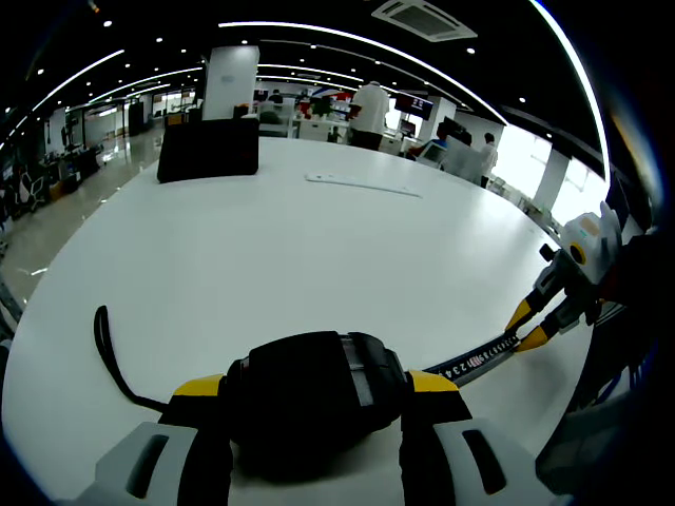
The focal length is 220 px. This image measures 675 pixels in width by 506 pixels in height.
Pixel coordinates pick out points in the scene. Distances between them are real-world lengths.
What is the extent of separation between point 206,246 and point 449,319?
28.2cm

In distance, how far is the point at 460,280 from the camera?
0.855 ft

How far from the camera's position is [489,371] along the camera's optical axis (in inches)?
6.30

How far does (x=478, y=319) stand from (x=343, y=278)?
0.166 m

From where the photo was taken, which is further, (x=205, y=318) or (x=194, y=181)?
(x=194, y=181)

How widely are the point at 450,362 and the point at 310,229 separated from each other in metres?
0.225

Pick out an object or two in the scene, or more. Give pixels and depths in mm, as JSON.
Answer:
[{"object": "black tape measure case", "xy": [315, 394], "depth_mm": 66}]

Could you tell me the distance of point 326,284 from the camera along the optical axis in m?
0.219

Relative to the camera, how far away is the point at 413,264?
0.268 metres

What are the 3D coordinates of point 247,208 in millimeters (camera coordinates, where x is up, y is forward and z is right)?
(87, 307, -116)

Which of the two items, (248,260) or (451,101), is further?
(451,101)

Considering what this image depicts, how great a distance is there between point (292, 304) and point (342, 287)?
0.175 ft

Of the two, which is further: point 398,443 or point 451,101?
point 451,101

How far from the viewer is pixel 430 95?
4771 millimetres

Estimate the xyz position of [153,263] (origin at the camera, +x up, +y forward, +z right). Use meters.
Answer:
(0.005, 0.197, -0.194)

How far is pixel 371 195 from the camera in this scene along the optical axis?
419mm

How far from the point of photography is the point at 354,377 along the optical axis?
2.79 inches

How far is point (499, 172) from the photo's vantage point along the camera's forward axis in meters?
4.009
